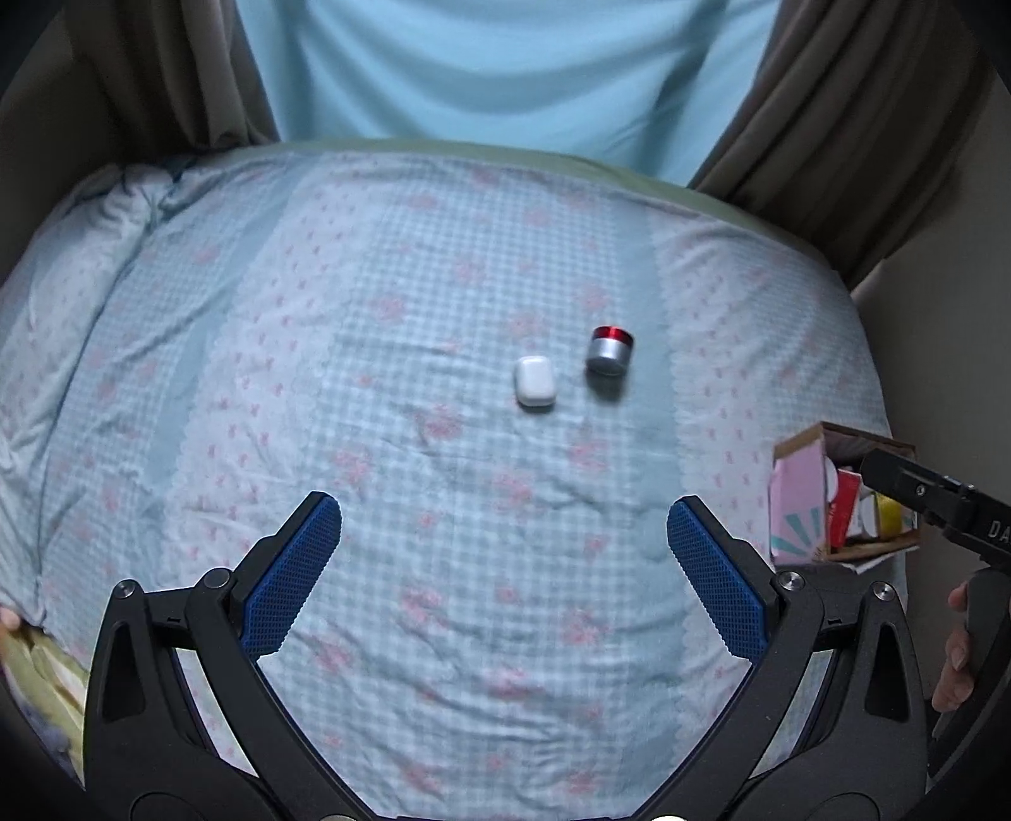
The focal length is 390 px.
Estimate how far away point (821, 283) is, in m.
0.622
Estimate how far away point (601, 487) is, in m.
0.401
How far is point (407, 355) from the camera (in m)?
0.434
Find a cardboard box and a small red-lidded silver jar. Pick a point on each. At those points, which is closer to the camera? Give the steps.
Cardboard box: at (798, 485), depth ~ 37.3 cm
Small red-lidded silver jar: at (608, 354), depth ~ 42.5 cm
Depths: 37.3 < 42.5
Closer: cardboard box
